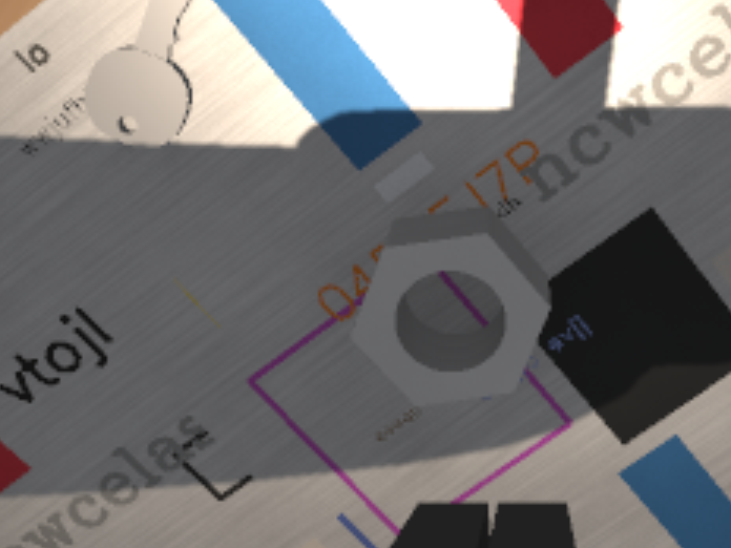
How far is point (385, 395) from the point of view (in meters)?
0.258

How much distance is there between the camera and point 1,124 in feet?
0.806

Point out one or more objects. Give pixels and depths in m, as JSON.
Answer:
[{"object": "key", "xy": [146, 74], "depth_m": 0.234}, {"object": "nut", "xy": [436, 351], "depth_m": 0.240}]

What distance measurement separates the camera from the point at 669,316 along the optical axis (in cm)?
24.1

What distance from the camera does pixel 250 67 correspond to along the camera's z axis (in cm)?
23.3

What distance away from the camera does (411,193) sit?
0.238m

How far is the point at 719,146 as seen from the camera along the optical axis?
0.224 metres

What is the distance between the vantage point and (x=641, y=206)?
0.761 feet

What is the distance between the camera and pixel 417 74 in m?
0.228
